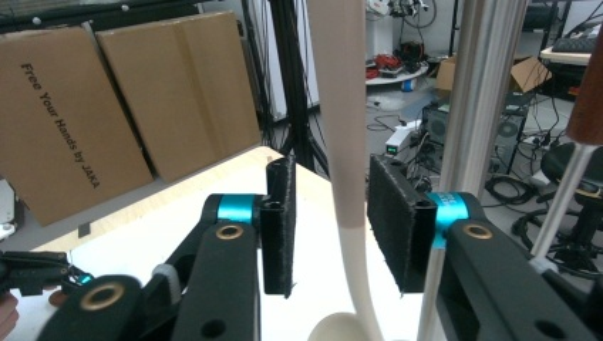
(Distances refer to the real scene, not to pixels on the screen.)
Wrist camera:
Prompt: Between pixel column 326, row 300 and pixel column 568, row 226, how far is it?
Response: 4.2 ft.

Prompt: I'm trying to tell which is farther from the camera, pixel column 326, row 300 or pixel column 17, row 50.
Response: Pixel column 17, row 50.

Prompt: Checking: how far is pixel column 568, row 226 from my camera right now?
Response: 3.9 ft.

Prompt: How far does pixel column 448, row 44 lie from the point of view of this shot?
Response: 9.8 ft.

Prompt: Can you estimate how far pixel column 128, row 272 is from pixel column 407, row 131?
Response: 5.6 ft.

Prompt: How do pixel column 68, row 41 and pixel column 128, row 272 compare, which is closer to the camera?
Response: Pixel column 128, row 272.

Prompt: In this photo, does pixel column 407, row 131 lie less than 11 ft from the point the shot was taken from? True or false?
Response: True.

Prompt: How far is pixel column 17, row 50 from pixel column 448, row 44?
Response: 10.6 ft.

